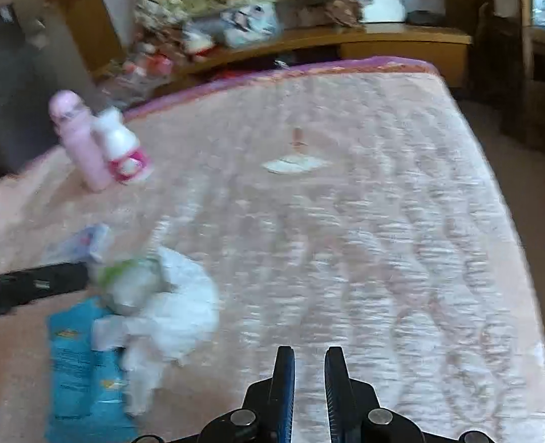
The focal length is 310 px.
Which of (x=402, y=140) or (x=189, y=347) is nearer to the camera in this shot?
(x=189, y=347)

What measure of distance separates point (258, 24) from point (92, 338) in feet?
5.004

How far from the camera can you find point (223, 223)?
28.0 cm

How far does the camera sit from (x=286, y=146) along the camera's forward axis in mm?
356

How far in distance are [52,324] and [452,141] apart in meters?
0.428

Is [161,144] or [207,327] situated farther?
[161,144]

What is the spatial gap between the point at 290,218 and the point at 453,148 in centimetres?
19.2

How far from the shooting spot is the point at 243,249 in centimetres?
24.8

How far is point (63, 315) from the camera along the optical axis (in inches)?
8.40

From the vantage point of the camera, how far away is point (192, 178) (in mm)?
360

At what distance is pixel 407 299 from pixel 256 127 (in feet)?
1.041

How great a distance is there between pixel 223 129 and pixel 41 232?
344 mm

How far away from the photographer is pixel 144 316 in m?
0.182

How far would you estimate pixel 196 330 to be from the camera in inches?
7.62

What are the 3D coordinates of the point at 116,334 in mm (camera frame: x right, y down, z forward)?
(-106, 69, 179)

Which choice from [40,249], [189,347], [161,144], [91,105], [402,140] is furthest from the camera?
[91,105]

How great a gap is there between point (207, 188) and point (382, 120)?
221 millimetres

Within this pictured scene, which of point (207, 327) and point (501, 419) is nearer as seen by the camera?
point (501, 419)

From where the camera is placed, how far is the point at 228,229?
27.1 centimetres

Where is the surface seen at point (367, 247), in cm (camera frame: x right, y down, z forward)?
(6.8, 1.8, 21.6)

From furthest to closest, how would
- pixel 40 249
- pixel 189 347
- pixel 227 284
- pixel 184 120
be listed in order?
1. pixel 184 120
2. pixel 40 249
3. pixel 227 284
4. pixel 189 347

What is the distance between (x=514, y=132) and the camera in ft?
3.154

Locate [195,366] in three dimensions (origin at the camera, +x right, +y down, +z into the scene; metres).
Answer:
(-0.052, 0.091, 0.181)
